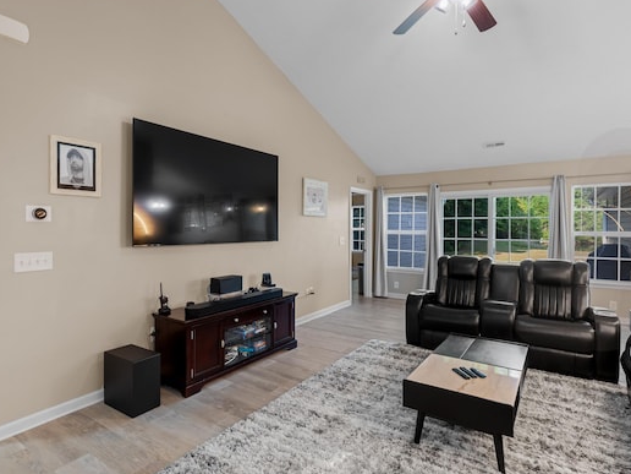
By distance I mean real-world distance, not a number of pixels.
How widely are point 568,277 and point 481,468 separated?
8.40 ft

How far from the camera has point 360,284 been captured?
7737 millimetres

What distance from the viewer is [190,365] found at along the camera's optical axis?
2.96m

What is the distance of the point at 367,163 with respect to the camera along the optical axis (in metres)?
6.88

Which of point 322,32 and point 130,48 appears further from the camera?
point 322,32

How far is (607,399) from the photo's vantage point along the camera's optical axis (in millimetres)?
2992

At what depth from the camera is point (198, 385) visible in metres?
3.03

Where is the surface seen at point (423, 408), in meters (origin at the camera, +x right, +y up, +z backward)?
(0.65, -1.03, -2.29)

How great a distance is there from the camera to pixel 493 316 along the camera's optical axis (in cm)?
377

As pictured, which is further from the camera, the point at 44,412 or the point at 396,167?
the point at 396,167

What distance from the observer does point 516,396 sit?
2226 mm

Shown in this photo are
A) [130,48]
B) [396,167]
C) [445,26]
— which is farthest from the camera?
[396,167]

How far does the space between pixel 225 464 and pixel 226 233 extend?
85.3 inches

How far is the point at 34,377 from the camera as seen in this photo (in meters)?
2.49

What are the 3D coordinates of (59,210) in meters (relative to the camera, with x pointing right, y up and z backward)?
(-1.82, 0.19, -2.57)

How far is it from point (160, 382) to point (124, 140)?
198 cm

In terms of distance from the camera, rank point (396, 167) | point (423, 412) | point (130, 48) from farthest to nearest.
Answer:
point (396, 167)
point (130, 48)
point (423, 412)

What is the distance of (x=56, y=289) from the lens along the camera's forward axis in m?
2.58

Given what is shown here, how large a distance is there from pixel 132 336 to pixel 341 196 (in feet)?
12.9

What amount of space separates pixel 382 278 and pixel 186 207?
15.7ft

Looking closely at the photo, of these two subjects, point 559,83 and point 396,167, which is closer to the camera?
point 559,83

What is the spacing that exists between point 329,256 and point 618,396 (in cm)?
366

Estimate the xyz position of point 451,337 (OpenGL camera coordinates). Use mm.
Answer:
(1226, -903, -3428)
